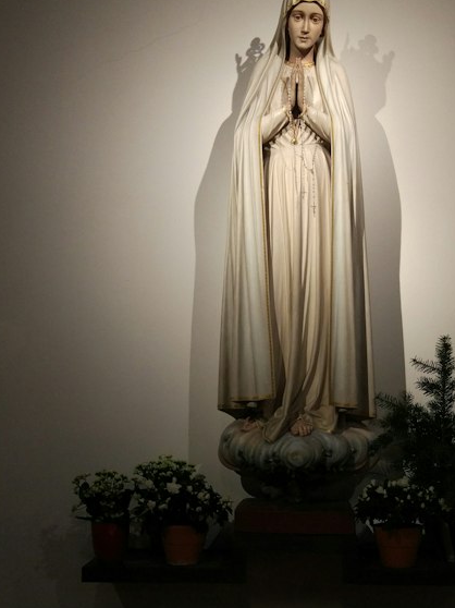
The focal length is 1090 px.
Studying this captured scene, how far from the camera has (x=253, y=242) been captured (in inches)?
145

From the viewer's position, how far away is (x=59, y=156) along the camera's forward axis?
4147 millimetres

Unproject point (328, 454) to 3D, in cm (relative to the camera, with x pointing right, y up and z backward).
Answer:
(33, -49, -353)

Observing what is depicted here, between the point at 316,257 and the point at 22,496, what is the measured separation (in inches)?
54.3

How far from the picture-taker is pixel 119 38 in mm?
4208

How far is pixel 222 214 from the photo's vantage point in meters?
4.09

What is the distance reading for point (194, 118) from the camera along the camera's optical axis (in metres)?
4.16

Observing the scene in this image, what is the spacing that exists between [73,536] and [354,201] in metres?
1.56

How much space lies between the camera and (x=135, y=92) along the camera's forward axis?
418 cm

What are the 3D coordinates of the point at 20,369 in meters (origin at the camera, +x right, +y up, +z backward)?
(-0.76, -0.25, -4.04)

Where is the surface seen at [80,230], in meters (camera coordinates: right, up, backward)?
(-0.54, 0.26, -4.10)

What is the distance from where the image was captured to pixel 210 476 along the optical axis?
12.9 ft

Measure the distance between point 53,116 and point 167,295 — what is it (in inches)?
30.8

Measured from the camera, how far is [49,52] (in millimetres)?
4204

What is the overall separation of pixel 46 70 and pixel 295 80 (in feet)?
3.23

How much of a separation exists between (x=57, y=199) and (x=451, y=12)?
1609mm

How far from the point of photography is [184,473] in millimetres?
3646

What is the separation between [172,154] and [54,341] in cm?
81
